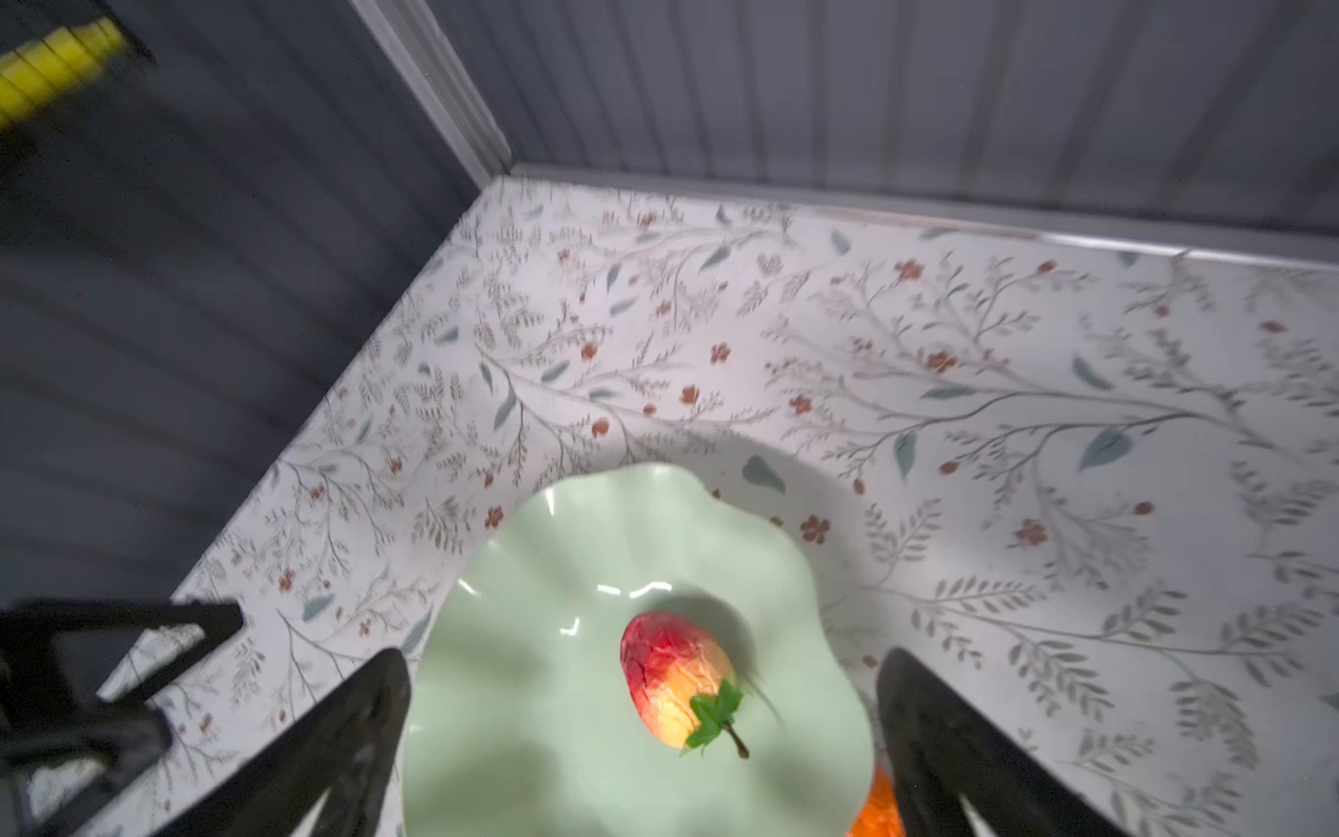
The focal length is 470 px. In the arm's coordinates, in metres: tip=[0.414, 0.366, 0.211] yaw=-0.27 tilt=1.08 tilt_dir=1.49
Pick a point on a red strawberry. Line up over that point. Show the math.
Red strawberry: pixel (677, 677)
Going straight down, the gripper lands at: (761, 711)
Error right in the image ~ -0.034 m
Error up in the image ~ 0.013 m
Image right, in the arm's axes = (cos(yaw), sin(yaw)) = (cos(-0.27), sin(-0.27)) = (0.964, -0.267)
Image up, in the arm's axes = (-sin(yaw), cos(yaw)) = (0.267, 0.964)
Move = error right * image right + error up * image up = -0.034 * (0.964, -0.267) + 0.013 * (0.267, 0.964) = (-0.029, 0.022) m
Goal = tip + move = (0.414, 0.366) + (-0.029, 0.022) = (0.385, 0.388) m
Length of the move = sqrt((-0.029)**2 + 0.022**2) = 0.036 m
Lined up before the move (within 0.02 m)? 0.036 >= 0.02, so no
